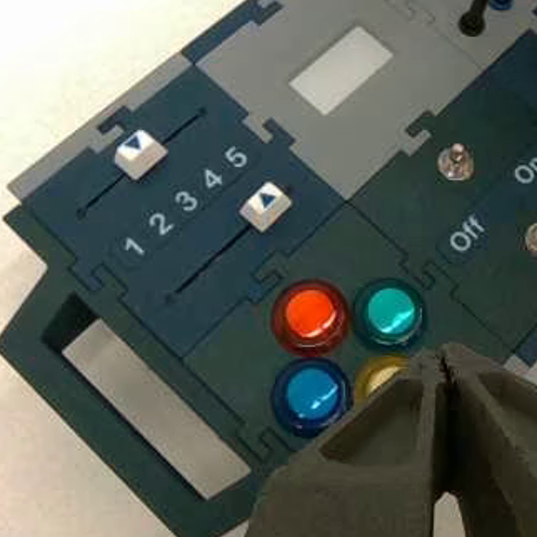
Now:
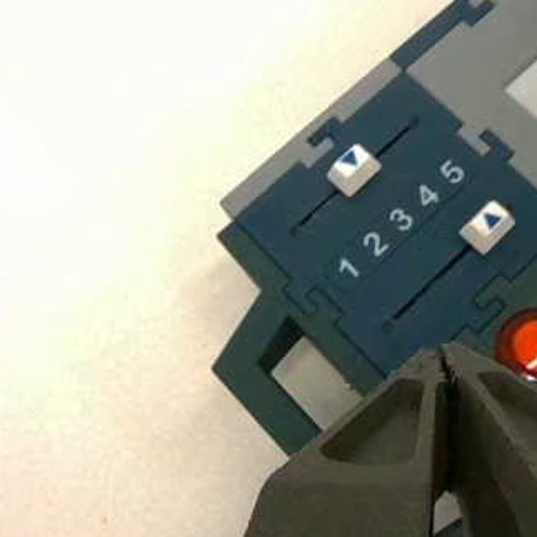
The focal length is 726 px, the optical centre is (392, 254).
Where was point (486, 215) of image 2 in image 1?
[261, 195]
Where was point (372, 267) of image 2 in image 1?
[157, 245]
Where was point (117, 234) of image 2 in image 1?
out of view
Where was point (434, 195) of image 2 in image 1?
[218, 179]
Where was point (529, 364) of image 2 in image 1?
[301, 331]
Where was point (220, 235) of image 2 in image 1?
[6, 218]
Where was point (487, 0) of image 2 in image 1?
[275, 2]
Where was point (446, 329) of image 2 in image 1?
[225, 301]
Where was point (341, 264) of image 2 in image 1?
[126, 243]
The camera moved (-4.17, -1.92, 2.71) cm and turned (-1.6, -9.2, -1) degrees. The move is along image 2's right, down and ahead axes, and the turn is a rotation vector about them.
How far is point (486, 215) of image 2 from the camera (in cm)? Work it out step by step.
Match in image 1: (261, 195)
Lens distortion: small
Without the rotation = (261, 195) rotated by (1.6, 9.2, 1) degrees = (380, 174)
Parallax in x = 380 − 486 = -106 px
Pixels from centre = 380 − 392 = -12 px
Depth = (focal length × move right − pixels from centre × move ahead) ÷ parallax = (726 × (-4.17) − (-12) × 2.71) ÷ (-106) = (-3027.42 − (-32.52)) ÷ (-106) = -2994.9 ÷ (-106) = 28.3 cm
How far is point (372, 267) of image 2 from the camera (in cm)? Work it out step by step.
Match in image 1: (157, 245)
Lens distortion: small
Without the rotation = (157, 245) rotated by (1.6, 9.2, 1) degrees = (281, 222)
Parallax in x = 281 − 372 = -91 px
Pixels from centre = 281 − 392 = -111 px
Depth = (focal length × move right − pixels from centre × move ahead) ÷ parallax = (726 × (-4.17) − (-111) × 2.71) ÷ (-91) = (-3027.42 − (-300.81)) ÷ (-91) = -2726.61 ÷ (-91) = 30.0 cm
